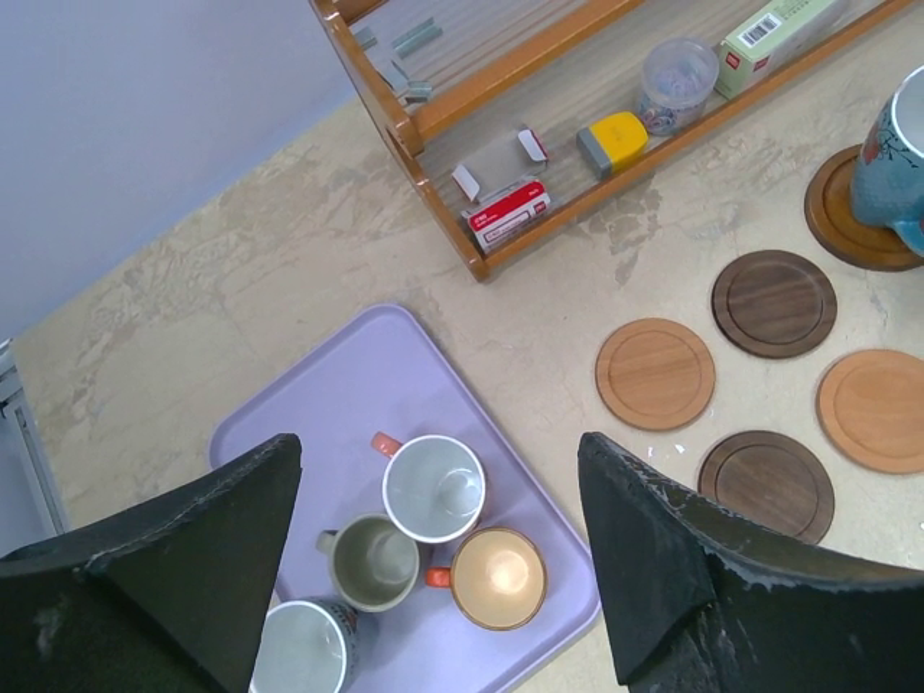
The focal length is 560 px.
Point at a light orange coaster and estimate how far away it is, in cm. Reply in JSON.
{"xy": [656, 368], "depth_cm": 43.9}
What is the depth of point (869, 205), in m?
0.408
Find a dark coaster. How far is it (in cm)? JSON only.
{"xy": [774, 302], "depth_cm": 43.5}
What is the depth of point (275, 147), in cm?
58.6
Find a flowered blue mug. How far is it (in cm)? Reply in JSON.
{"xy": [887, 188], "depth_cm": 37.8}
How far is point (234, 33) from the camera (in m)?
0.480
